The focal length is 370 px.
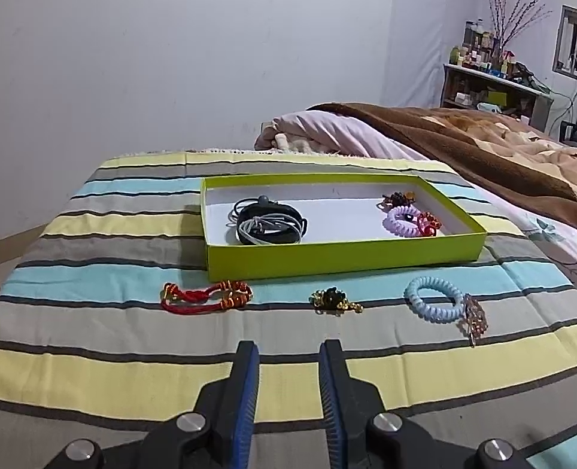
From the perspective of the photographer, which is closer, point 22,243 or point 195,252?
point 195,252

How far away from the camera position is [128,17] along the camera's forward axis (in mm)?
1025

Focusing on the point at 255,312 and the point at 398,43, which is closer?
the point at 255,312

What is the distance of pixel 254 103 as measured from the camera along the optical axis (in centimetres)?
150.8

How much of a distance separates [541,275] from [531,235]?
0.245 meters

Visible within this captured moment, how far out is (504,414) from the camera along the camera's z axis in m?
0.192

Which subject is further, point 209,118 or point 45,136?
point 209,118

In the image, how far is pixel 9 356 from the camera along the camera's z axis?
196 millimetres

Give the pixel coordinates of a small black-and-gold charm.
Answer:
(334, 300)

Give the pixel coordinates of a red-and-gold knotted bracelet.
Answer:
[206,294]

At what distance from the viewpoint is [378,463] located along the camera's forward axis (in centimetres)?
6.6

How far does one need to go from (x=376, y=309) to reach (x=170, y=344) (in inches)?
6.23

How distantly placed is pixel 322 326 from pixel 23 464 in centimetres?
22.2

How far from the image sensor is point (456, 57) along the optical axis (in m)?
2.194

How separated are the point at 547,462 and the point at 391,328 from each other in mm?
157

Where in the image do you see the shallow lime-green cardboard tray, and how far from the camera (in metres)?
[346,251], 0.305 metres

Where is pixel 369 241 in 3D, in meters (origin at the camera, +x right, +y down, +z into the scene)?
(0.068, 0.005, 0.305)

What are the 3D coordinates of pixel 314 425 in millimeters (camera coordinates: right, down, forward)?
(15, 108, 189)

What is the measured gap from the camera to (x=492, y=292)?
31.2 centimetres

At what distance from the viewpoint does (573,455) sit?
0.508 ft
